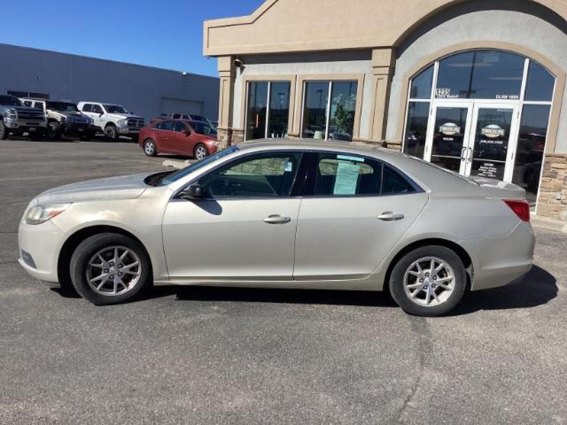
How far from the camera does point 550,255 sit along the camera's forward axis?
6.98 m

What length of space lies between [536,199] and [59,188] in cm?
911

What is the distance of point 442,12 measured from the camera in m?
10.6

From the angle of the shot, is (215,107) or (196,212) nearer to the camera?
(196,212)

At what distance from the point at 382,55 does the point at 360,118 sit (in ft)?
5.15

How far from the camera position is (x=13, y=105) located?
79.5ft

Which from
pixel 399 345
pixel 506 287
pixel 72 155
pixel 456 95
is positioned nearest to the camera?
pixel 399 345

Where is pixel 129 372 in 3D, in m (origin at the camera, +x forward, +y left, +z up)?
(3.31, 1.05, -1.10)

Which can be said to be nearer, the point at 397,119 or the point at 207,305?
the point at 207,305

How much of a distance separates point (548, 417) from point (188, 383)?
229 cm

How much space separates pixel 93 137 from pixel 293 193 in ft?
91.5

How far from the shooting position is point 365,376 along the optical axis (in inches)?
134

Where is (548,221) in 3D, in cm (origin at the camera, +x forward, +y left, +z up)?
(932, -509, -17)

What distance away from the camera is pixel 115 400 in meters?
2.99

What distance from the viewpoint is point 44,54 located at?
107 feet

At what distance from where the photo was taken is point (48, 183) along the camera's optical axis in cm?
1128

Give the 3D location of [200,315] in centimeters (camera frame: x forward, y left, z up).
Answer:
(428, 74, -91)

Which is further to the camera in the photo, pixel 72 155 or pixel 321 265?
pixel 72 155

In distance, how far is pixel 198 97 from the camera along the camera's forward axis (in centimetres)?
4375

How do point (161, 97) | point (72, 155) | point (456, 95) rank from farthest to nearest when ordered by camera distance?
point (161, 97) > point (72, 155) > point (456, 95)

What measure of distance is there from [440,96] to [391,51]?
60.0 inches

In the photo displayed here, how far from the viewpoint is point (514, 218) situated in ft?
14.7

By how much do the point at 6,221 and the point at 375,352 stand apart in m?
6.19
